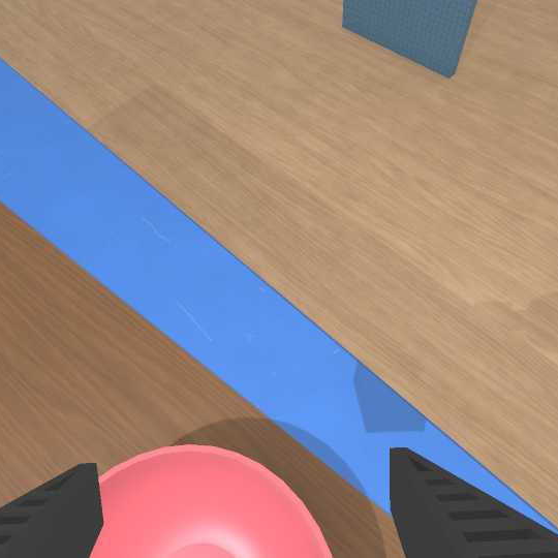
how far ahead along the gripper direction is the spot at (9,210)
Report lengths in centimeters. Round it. 28
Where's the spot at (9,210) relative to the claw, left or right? left
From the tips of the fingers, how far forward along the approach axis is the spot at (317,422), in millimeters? 151
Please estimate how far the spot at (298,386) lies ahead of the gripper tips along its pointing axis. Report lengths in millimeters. 165
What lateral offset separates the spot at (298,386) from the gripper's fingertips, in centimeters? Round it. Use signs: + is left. -2
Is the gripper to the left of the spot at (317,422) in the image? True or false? true
